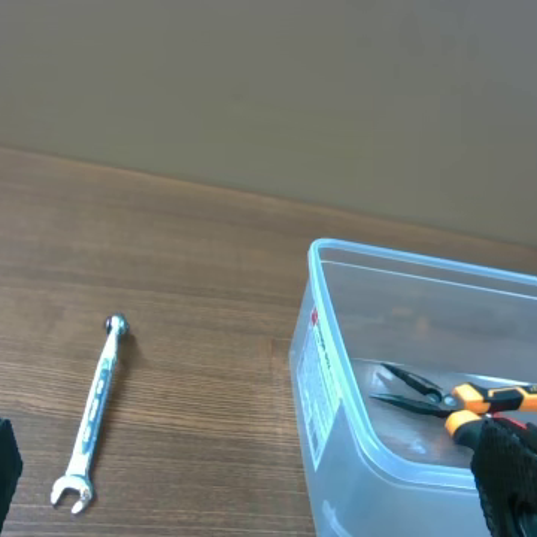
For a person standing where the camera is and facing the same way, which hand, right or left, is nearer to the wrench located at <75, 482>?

left

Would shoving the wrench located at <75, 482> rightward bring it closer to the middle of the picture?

yes

